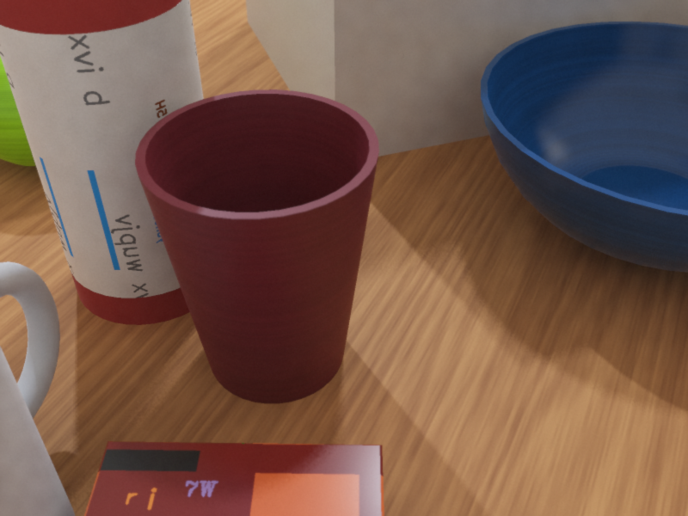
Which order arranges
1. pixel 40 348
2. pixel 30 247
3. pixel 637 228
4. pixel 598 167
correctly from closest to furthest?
1. pixel 40 348
2. pixel 637 228
3. pixel 30 247
4. pixel 598 167

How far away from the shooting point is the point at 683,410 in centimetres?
26.2

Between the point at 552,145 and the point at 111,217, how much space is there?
0.226 meters

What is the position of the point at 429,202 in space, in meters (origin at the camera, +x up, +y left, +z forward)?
(0.027, -0.042, 0.360)

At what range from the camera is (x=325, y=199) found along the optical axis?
0.670 ft

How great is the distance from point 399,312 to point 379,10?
143mm

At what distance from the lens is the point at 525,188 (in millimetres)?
303

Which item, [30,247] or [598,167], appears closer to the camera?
[30,247]

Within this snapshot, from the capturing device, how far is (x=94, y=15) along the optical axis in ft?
0.707

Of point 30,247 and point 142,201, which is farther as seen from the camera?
point 30,247

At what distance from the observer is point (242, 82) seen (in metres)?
0.459

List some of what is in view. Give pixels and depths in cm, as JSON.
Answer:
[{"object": "cup", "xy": [271, 261], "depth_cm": 21.0}]

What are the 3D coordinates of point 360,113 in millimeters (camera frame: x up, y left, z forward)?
(74, -9, 372)

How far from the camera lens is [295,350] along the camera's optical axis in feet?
0.801

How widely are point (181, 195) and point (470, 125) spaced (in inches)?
7.96

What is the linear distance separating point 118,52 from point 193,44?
34 millimetres

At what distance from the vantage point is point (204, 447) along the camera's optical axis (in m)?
0.220

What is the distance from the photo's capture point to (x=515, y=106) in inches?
14.31
